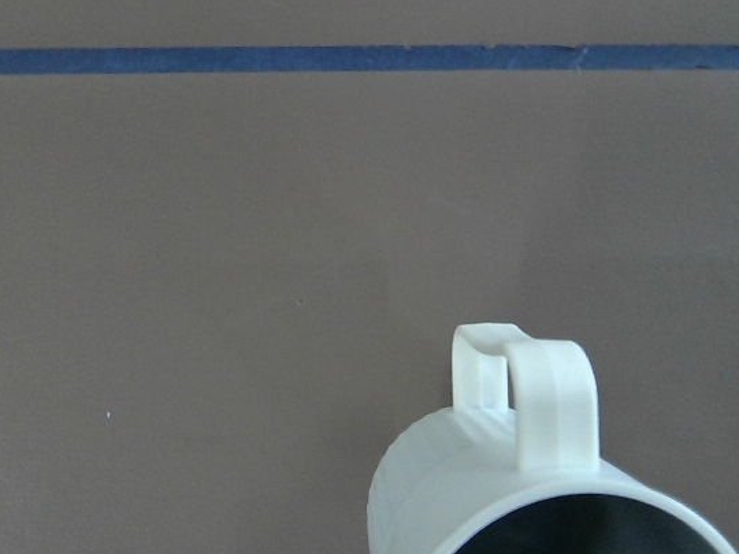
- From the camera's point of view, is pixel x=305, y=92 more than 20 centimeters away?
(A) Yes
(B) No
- A
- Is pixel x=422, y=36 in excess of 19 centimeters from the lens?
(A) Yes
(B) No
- A
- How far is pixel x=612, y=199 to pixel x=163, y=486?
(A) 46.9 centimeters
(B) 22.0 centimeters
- B
